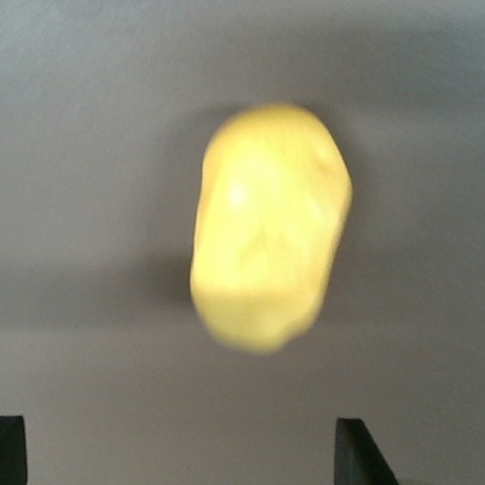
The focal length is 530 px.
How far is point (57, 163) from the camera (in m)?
0.23
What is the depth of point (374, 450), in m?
0.13
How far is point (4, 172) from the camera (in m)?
0.23
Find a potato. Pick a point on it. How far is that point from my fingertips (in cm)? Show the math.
Where the fingertips would meet: pixel (181, 452), depth: about 16.4 cm
Potato: pixel (274, 201), depth: about 18.8 cm
Ahead = object depth - fingertip depth = 18.8 - 16.4 = 2.4 cm
Right of the fingertips: about 3.2 cm
Down from the fingertips: about -8.1 cm
Straight-line distance = sqrt(ahead^2 + right^2 + down^2) = sqrt(2.4^2 + 3.2^2 + (-8.1)^2) = 9.0 cm
